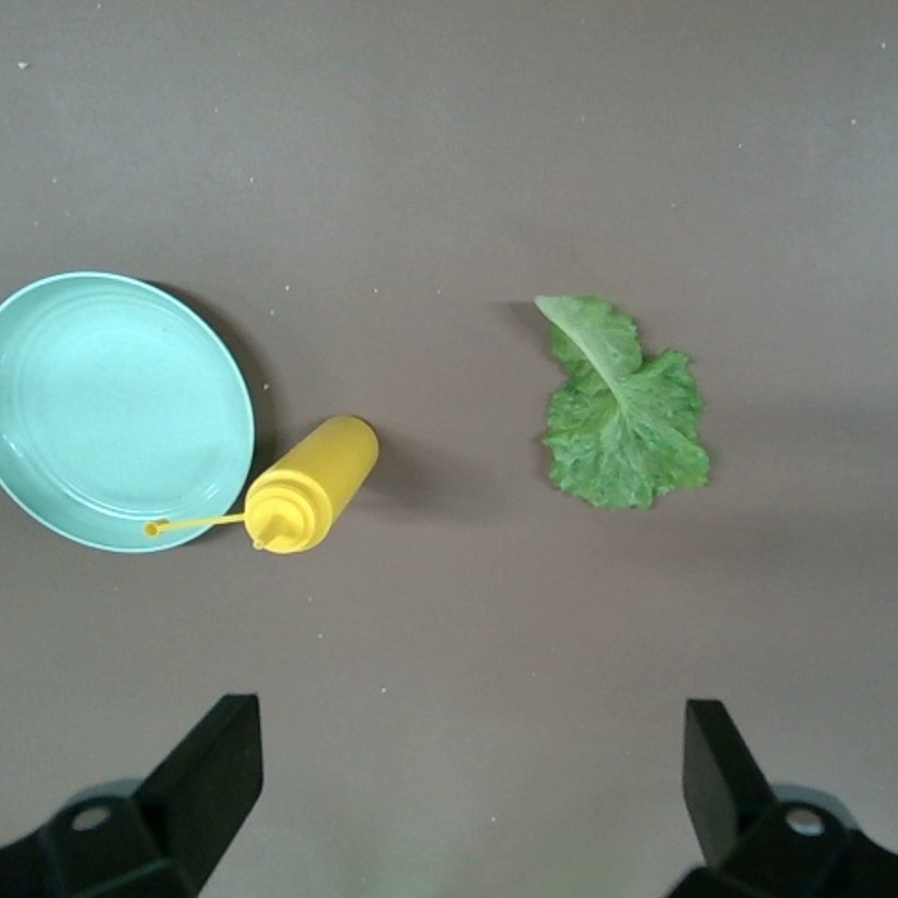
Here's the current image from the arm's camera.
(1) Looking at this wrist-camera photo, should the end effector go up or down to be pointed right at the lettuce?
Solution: up
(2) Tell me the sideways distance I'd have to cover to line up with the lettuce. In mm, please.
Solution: right 82 mm
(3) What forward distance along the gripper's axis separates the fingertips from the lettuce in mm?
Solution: about 339 mm
